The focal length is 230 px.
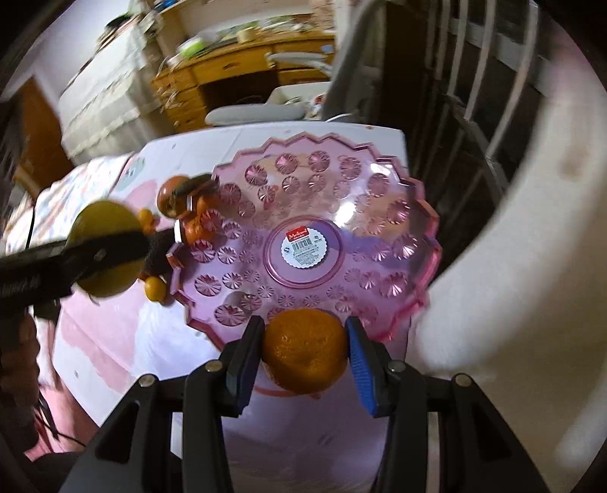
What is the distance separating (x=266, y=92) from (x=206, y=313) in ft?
5.422

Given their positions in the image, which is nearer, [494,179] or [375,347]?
[375,347]

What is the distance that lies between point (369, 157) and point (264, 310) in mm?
212

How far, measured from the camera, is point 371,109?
0.581 metres

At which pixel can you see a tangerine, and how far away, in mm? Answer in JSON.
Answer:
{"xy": [305, 351], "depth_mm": 97}

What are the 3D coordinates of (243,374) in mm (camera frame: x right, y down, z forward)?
(-21, 39, 72)

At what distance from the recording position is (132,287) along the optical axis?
29.1cm

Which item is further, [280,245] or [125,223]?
[280,245]

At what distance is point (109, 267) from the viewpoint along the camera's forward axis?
0.098 metres

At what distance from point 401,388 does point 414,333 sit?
5.11 inches

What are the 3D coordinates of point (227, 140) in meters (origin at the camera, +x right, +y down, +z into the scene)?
(-0.159, -0.249, 0.411)

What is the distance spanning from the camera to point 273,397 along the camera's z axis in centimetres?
20.9

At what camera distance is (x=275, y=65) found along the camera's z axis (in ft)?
2.700

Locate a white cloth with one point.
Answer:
(512, 228)

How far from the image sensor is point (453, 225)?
387 mm

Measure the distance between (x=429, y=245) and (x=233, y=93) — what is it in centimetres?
169.5

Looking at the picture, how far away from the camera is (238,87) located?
1245 millimetres

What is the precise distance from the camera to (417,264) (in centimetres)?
19.2

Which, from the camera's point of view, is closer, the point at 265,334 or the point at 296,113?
the point at 265,334
